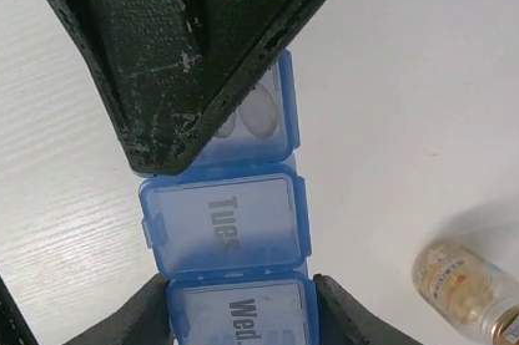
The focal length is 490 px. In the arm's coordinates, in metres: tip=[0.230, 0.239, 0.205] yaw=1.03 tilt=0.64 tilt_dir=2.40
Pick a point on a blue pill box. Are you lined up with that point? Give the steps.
Blue pill box: pixel (216, 223)
Going straight down, the gripper lands at: (245, 282)
Error right in the image ≈ -0.010 m
Error up in the image ≈ 0.026 m
Image right, in the arm's axes = (cos(yaw), sin(yaw)) = (cos(1.03), sin(1.03)) = (0.515, 0.857)
Image up, in the arm's axes = (-sin(yaw), cos(yaw)) = (-0.857, 0.515)
Move = error right × image right + error up × image up = -0.010 × (0.515, 0.857) + 0.026 × (-0.857, 0.515) = (-0.027, 0.005) m
Goal = tip + move = (0.230, 0.239) + (-0.027, 0.005) = (0.203, 0.244) m
Length of the move = √((-0.027)² + 0.005²) = 0.027 m
Lined up (within 0.02 m)? 0.027 ≥ 0.02, so no
